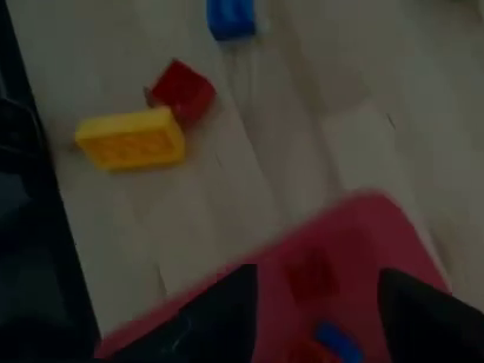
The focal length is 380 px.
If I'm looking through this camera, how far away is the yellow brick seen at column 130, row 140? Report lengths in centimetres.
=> About 25.5 centimetres from the camera.
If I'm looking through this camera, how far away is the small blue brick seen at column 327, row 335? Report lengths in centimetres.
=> About 23.5 centimetres from the camera.
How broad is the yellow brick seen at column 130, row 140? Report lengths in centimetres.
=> roughly 3.7 centimetres
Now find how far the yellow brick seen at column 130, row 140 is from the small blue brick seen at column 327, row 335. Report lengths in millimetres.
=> Around 180 millimetres.
